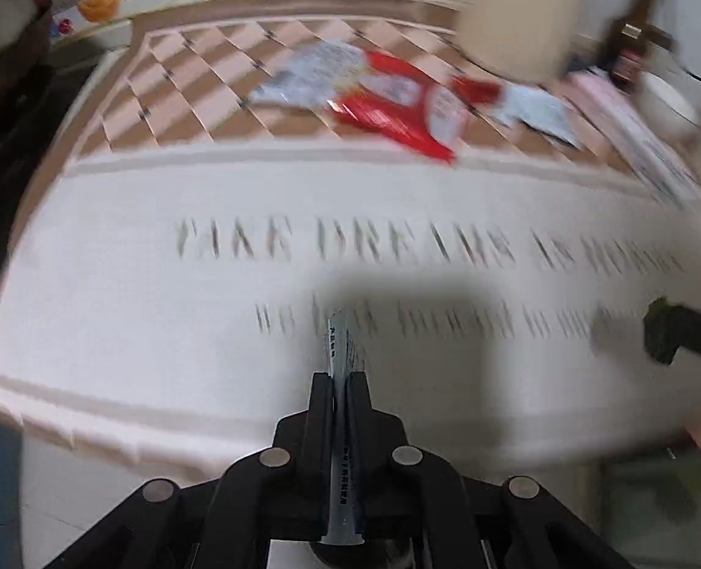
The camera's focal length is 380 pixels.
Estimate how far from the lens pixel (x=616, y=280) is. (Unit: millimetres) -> The z-distance from the camera to pixel (x=616, y=280) is 320 mm.
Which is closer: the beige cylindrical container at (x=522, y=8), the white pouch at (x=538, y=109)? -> The beige cylindrical container at (x=522, y=8) and the white pouch at (x=538, y=109) differ in depth, and the closer of them is the beige cylindrical container.
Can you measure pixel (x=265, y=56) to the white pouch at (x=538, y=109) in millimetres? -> Straight-line distance, pixel (x=265, y=56) to the white pouch at (x=538, y=109): 398 mm.
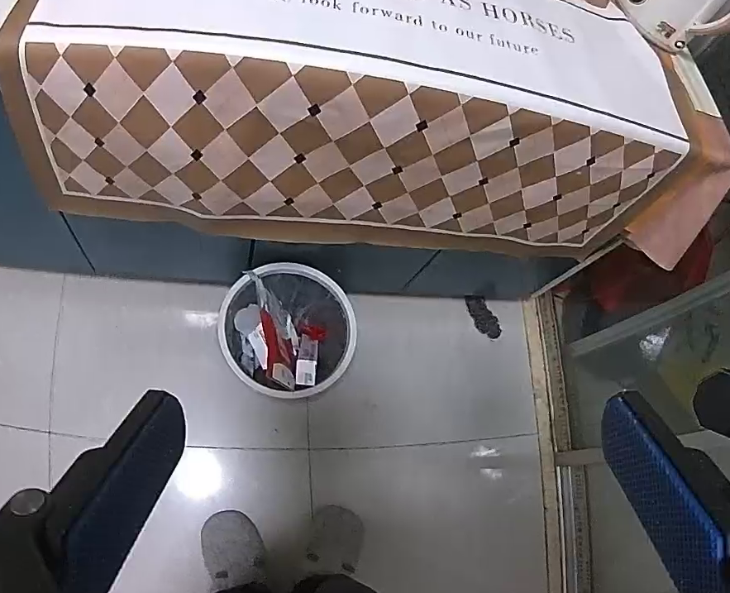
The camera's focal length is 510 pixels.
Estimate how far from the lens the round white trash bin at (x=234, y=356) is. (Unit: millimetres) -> The z-distance from the camera to the round white trash bin at (x=234, y=356) is 900 mm.
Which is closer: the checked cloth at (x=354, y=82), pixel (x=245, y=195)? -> The checked cloth at (x=354, y=82) and pixel (x=245, y=195) differ in depth, and the closer of them is the checked cloth at (x=354, y=82).
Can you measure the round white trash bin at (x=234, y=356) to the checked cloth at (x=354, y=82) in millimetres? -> Straight-line distance, the round white trash bin at (x=234, y=356) to the checked cloth at (x=354, y=82): 573 mm.
